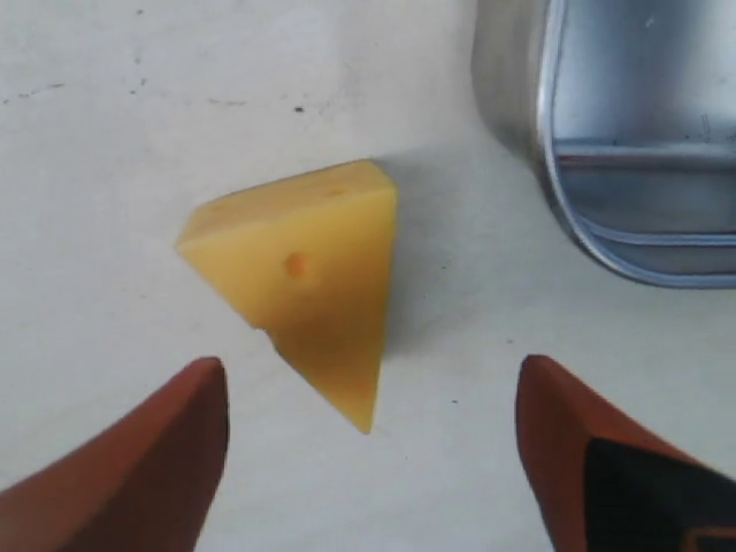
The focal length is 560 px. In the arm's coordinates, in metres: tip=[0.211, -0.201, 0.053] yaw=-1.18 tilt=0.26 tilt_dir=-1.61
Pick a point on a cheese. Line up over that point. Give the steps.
Cheese: pixel (305, 269)
Where the gripper would land: (352, 341)
Offset right in the image: about -0.011 m
Offset up in the image: about 0.021 m
Image right, in the arm's axes = (cos(yaw), sin(yaw)) = (cos(-1.18), sin(-1.18)) = (0.381, -0.925)
Image up, in the arm's axes = (-sin(yaw), cos(yaw)) = (0.925, 0.381)
Move = offset right * image right + offset up * image up = -0.011 * (0.381, -0.925) + 0.021 * (0.925, 0.381) = (0.015, 0.018) m
Target = tip + move = (0.211, -0.201) + (0.015, 0.018) = (0.226, -0.183) m
Distance to move = sqrt(0.015^2 + 0.018^2) = 0.023 m
Lined up before the move (within 0.02 m)? 0.023 >= 0.02, so no
